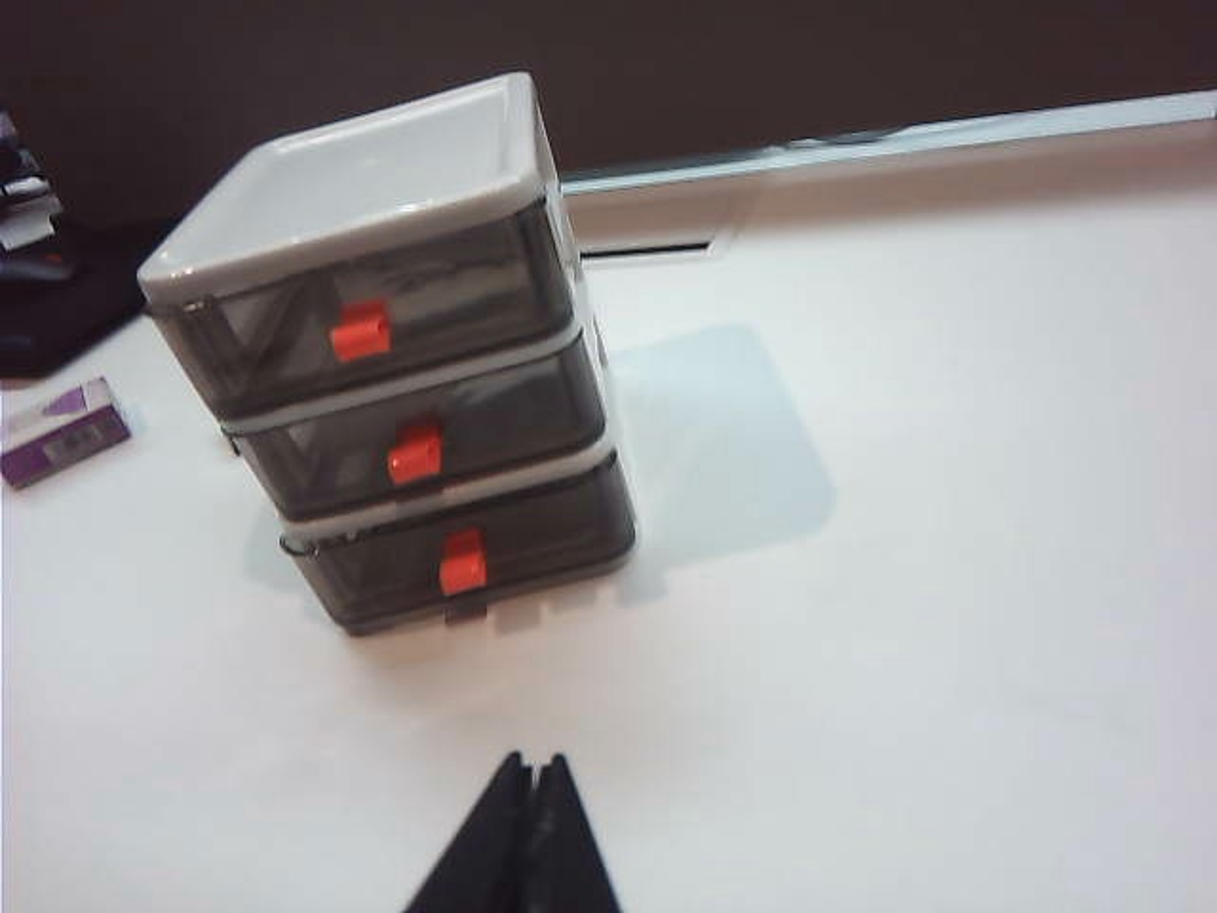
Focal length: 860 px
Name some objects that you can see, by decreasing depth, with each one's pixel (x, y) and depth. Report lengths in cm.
purple and white box: [42, 440]; 52.6 cm
gray plastic drawer organizer: [386, 316]; 27.6 cm

